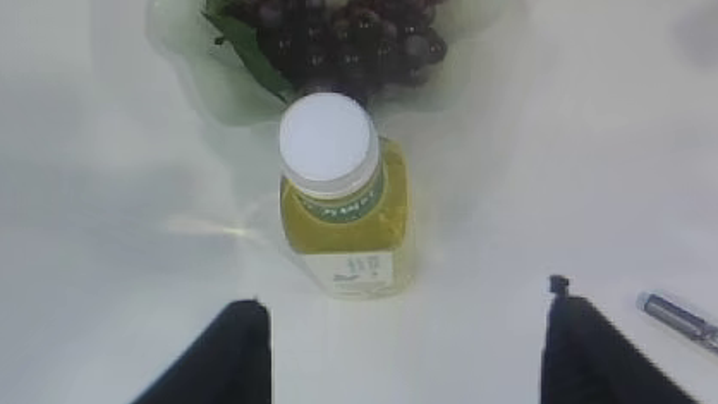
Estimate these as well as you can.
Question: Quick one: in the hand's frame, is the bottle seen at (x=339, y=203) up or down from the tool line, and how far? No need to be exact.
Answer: It's 8 centimeters down in the gripper's frame.

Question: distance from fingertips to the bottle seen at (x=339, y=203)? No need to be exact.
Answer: My estimate: 23 centimeters.

